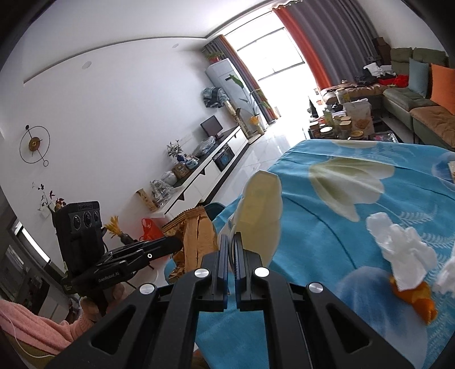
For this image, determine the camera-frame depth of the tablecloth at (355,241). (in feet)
0.5 feet
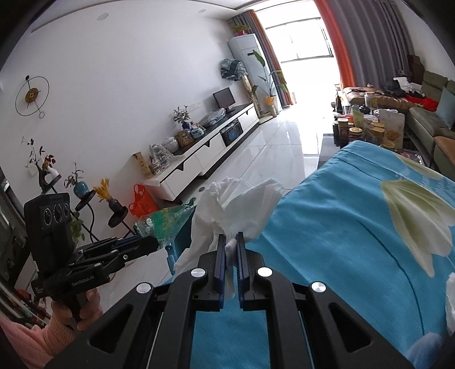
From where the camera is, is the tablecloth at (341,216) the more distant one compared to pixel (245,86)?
Nope
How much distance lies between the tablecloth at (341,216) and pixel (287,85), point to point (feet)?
11.8 feet
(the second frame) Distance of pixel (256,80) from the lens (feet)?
8.5 feet
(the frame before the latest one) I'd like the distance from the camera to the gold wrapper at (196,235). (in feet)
0.6 feet
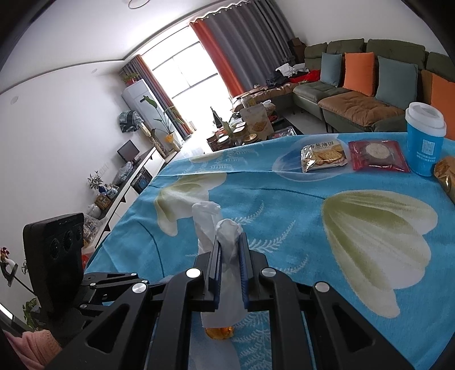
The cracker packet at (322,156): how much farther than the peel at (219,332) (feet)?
0.3 feet
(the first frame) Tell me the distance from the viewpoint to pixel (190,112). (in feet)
8.2 feet
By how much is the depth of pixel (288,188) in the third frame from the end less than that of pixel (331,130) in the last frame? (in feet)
3.3 feet
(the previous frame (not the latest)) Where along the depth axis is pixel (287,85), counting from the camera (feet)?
9.2 feet
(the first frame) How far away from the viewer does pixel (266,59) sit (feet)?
8.9 feet
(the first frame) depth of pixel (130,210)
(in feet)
5.5 feet
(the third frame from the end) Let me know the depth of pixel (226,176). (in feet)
7.9 feet
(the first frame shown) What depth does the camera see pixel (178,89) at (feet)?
7.7 feet
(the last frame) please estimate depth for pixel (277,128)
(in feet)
3.5 feet
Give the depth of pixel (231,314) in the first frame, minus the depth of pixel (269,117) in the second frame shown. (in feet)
-8.8 feet
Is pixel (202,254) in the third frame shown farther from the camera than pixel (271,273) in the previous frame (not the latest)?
Yep
